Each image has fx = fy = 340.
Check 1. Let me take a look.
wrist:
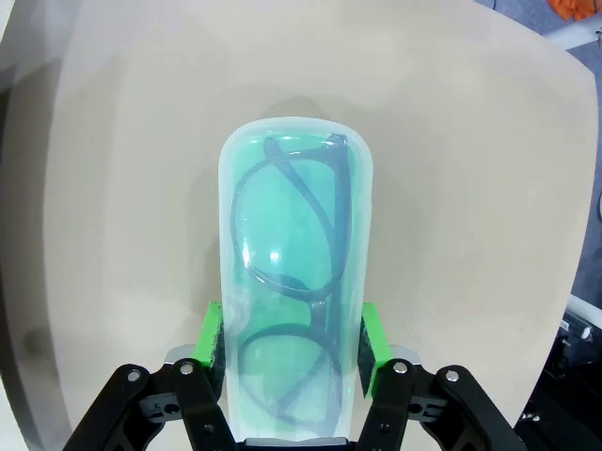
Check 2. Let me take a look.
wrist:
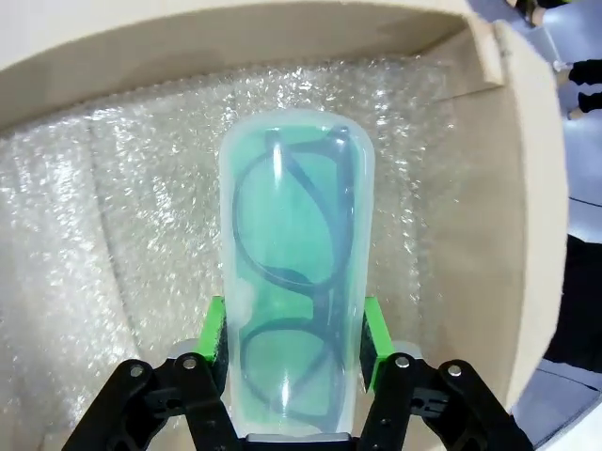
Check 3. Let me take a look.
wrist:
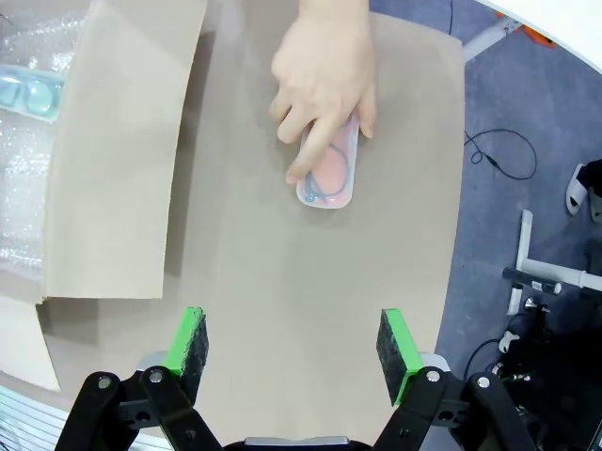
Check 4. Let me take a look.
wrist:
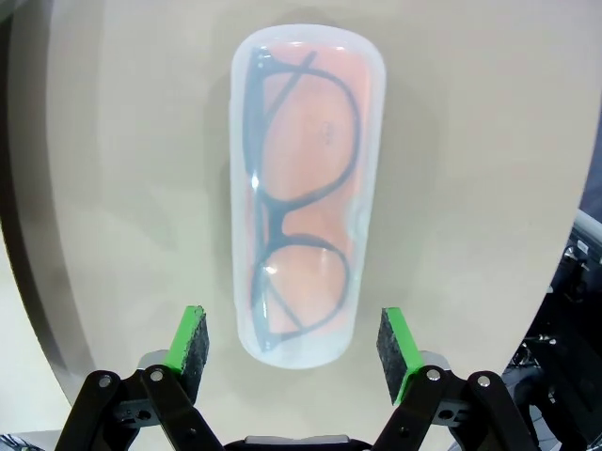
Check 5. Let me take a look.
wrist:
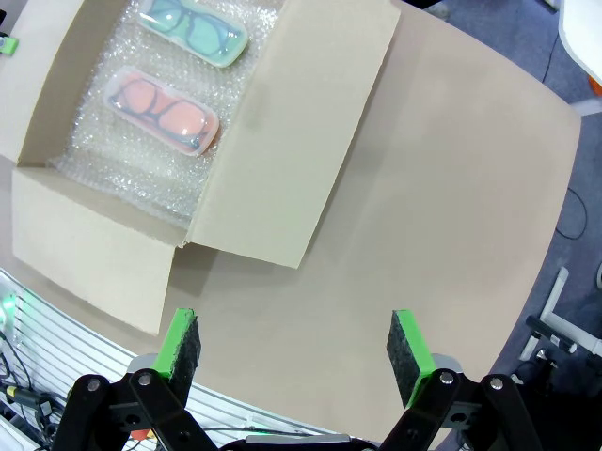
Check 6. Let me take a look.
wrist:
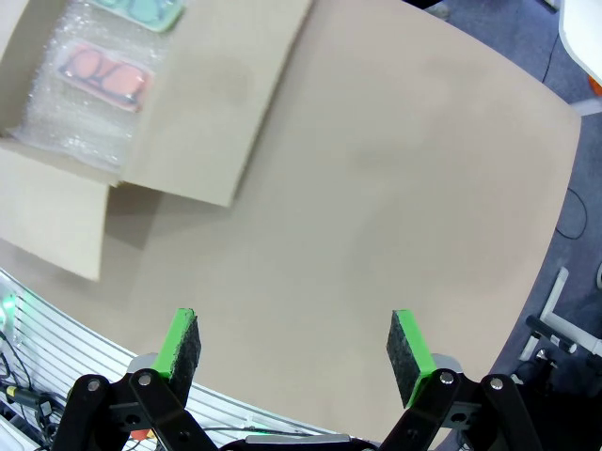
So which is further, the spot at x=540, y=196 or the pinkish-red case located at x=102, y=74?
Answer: The spot at x=540, y=196.
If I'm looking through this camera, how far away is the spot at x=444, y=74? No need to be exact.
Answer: Around 383 mm.
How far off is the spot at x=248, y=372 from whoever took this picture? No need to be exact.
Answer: Around 436 mm.
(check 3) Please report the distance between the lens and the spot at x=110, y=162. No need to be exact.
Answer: Around 284 mm.
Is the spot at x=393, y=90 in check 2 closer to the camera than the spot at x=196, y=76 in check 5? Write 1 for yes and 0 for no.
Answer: 1
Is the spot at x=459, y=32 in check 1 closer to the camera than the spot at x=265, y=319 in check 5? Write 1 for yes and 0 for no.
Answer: 1
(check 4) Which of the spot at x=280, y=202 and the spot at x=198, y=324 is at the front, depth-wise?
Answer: The spot at x=198, y=324.
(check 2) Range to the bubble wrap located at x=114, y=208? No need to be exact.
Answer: Around 197 mm.
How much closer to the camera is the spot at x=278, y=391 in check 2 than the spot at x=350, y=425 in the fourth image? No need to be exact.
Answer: 117 mm.
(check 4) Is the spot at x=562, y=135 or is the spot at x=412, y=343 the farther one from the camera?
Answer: The spot at x=562, y=135.
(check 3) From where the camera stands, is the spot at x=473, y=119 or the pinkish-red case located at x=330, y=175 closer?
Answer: The pinkish-red case located at x=330, y=175.
